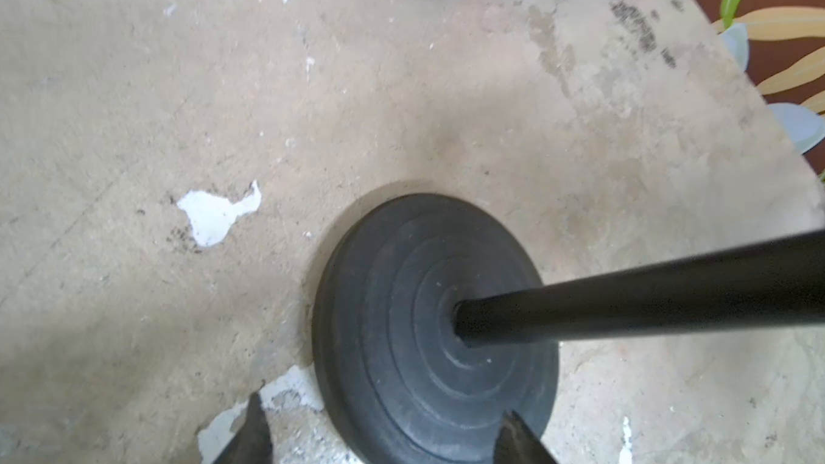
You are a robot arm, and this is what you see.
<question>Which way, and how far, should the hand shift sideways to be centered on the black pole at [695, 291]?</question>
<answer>right by 2.4 inches</answer>
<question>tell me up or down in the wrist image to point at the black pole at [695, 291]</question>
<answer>up</answer>
